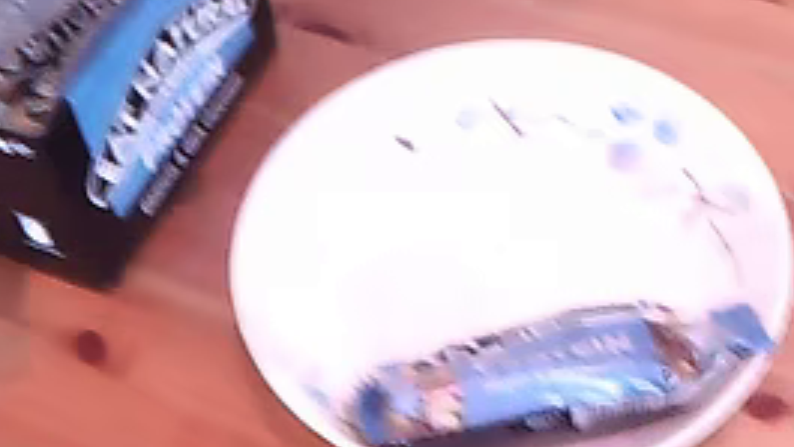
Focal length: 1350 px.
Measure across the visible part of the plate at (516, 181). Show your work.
Actual size ≈ 19.4 cm
Edges: (232, 268), (792, 268)
Apparent size = 792 - 232 = 560 px
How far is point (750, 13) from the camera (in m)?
0.58
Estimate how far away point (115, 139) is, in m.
0.49
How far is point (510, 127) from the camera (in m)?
0.53
